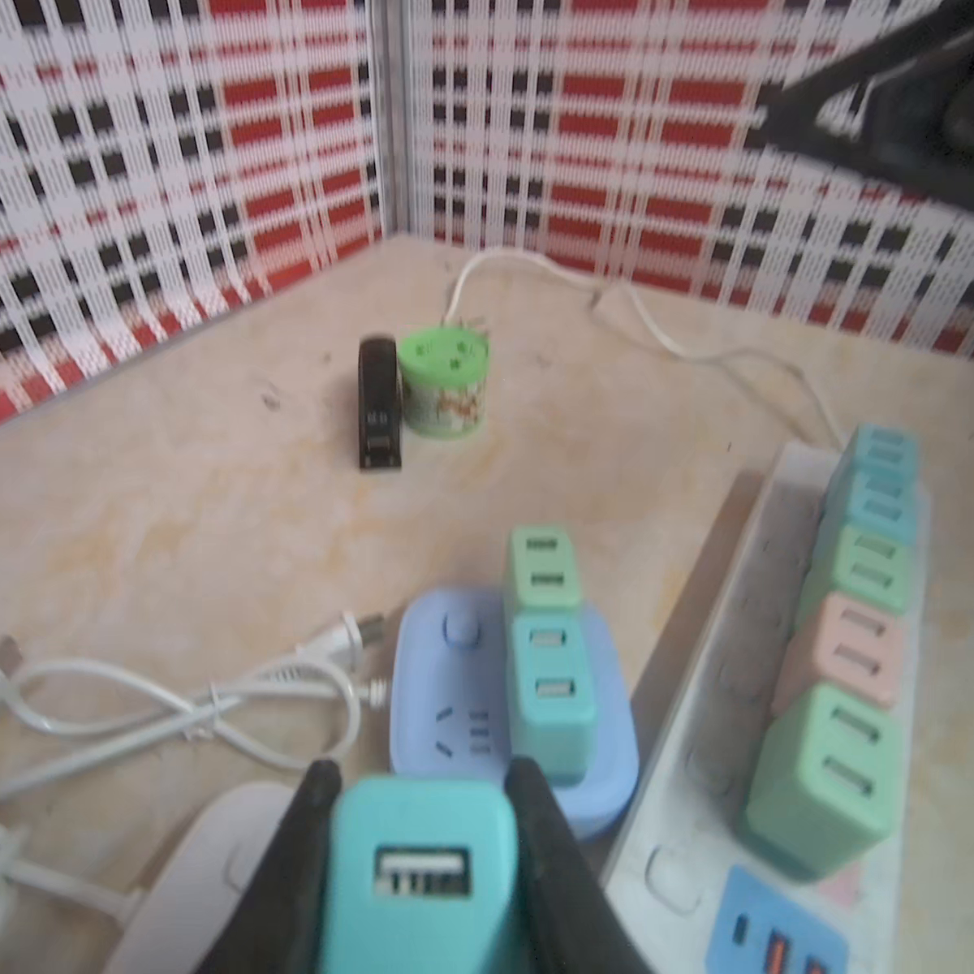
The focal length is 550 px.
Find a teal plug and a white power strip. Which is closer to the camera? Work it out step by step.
Teal plug: pixel (423, 840), depth ≈ 7.2 cm
White power strip: pixel (678, 846), depth ≈ 18.7 cm
Comparison: 7.2 < 18.7
Closer: teal plug
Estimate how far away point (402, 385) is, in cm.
40.2
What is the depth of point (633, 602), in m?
0.299
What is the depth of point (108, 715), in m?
0.259
